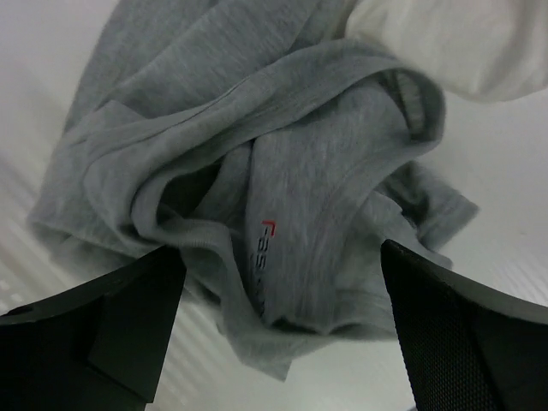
Gust hitting the white garment at x=482, y=47 on its outward-facing side: would it move right or left in the photo?
A. right
B. left
B
Suppose two grippers wait at opposite side edges of the image. Which one, right or left, has the longer reach to the white garment at x=482, y=47?
A. left
B. right
A
